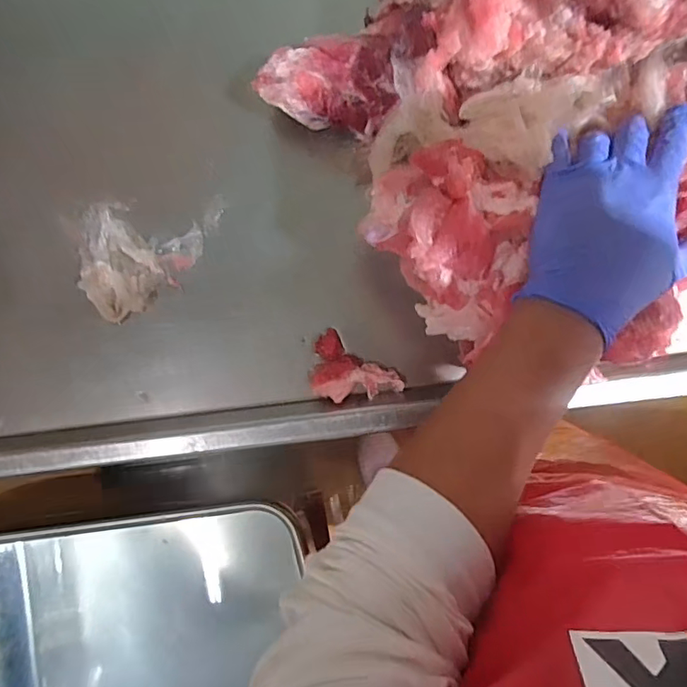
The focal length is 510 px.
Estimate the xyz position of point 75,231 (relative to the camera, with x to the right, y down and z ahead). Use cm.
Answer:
(-28.5, -11.9, 54.3)

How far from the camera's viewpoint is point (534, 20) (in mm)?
391

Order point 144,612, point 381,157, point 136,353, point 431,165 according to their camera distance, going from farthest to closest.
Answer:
point 144,612 → point 136,353 → point 381,157 → point 431,165

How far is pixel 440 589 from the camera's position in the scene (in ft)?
0.859

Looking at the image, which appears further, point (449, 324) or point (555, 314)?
point (449, 324)

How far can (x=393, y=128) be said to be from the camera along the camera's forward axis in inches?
17.97

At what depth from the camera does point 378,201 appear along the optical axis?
43.4 centimetres

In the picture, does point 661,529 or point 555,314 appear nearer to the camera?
point 661,529

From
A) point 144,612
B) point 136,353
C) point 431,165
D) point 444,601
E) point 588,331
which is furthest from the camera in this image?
point 144,612

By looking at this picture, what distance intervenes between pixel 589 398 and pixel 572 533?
20.9cm

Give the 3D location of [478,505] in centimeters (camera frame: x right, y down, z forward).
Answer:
(7.5, 9.0, 28.4)

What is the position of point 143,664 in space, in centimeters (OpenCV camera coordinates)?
(-44.7, 72.0, 114.7)

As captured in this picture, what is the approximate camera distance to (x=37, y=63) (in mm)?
537

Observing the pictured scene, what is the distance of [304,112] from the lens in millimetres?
501

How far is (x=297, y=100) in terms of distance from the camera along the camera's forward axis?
19.49 inches

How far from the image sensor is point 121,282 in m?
0.528

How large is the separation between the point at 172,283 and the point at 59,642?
99.5cm

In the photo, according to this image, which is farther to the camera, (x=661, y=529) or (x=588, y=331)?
(x=588, y=331)

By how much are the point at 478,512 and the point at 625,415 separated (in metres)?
1.510

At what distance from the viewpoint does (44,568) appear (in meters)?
1.098

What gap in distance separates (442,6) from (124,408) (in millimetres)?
477

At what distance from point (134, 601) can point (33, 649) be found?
7.72 inches

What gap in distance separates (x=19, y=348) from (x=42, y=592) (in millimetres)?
519
